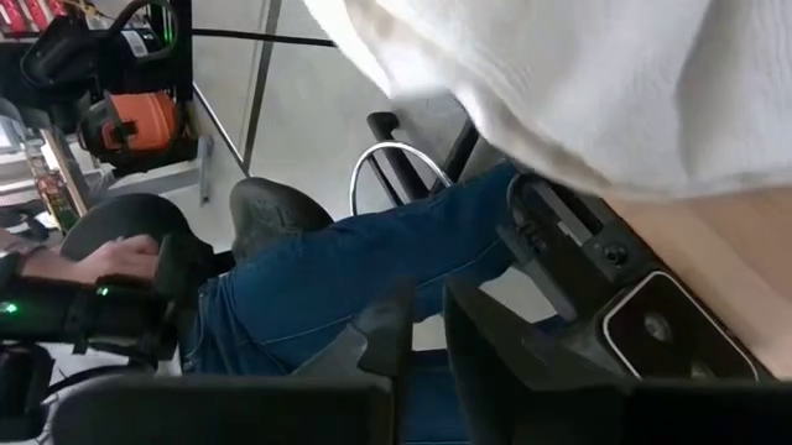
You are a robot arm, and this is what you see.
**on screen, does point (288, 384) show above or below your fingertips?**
below

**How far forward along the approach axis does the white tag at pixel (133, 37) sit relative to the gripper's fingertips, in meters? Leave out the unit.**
0.343

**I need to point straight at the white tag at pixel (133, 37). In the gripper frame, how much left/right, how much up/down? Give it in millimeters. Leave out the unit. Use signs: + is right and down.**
-272, -87

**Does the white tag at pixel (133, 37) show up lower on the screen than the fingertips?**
no

